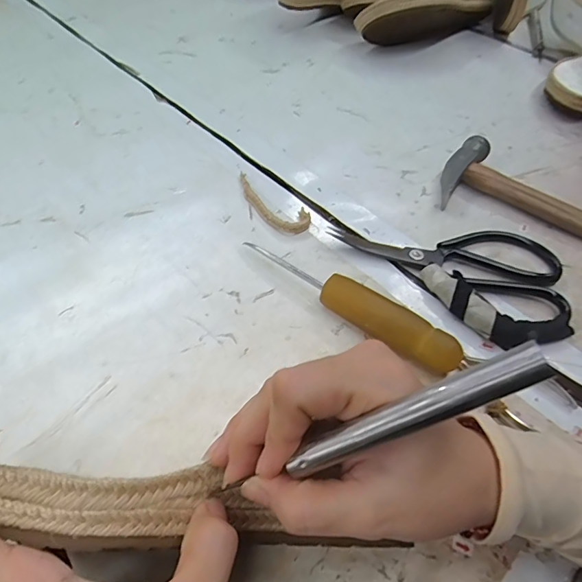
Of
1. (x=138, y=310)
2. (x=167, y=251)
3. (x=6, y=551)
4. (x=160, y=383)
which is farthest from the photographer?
(x=167, y=251)

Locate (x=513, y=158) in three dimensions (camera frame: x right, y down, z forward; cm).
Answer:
(23.7, -14.1, 46.0)

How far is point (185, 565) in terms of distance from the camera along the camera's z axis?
0.519ft

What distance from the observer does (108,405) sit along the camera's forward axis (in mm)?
277

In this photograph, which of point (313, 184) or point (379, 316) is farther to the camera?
point (313, 184)

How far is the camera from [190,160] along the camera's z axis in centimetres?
42.8

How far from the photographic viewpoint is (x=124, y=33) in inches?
23.41

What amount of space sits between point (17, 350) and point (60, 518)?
0.176 metres

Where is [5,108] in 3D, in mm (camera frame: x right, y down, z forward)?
(-302, -193, 459)

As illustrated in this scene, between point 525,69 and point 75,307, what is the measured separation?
1.930 feet

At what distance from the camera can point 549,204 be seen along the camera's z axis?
38.4 cm

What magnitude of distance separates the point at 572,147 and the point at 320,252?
32.0 centimetres

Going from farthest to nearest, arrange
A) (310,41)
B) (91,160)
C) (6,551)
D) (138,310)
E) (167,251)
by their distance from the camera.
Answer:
(310,41)
(91,160)
(167,251)
(138,310)
(6,551)

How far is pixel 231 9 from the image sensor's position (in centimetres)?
63.5

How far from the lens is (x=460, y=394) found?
0.143m

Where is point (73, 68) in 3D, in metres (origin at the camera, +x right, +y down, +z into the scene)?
(-0.263, -0.269, 0.524)

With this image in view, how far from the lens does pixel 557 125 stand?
1.597 ft

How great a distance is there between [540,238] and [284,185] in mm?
236

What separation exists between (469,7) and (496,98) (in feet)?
0.543

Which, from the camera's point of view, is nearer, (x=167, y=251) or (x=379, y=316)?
(x=379, y=316)

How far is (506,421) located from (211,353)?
0.200 meters

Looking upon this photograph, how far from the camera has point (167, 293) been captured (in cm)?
33.0
